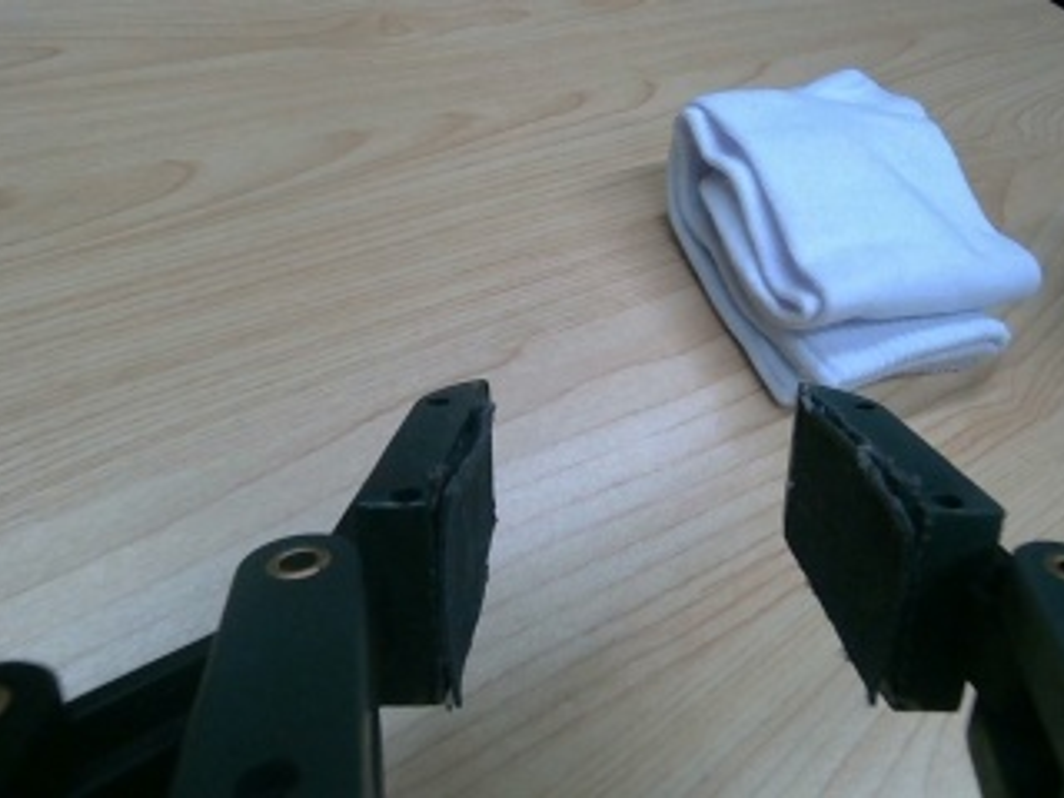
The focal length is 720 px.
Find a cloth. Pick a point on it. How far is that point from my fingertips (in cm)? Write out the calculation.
Where the fingertips would meet: at (634, 447), depth ≈ 11.4 cm
Cloth: at (852, 261), depth ≈ 17.9 cm
Ahead = object depth - fingertip depth = 17.9 - 11.4 = 6.5 cm
Right of the fingertips ≈ 6.0 cm
Down from the fingertips ≈ -4.2 cm
Total distance = √(ahead² + right² + down²) = √(6.5² + 6.0² + (-4.2)²) = 9.8 cm
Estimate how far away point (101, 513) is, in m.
0.136
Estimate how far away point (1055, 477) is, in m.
0.196
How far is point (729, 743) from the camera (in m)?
0.136
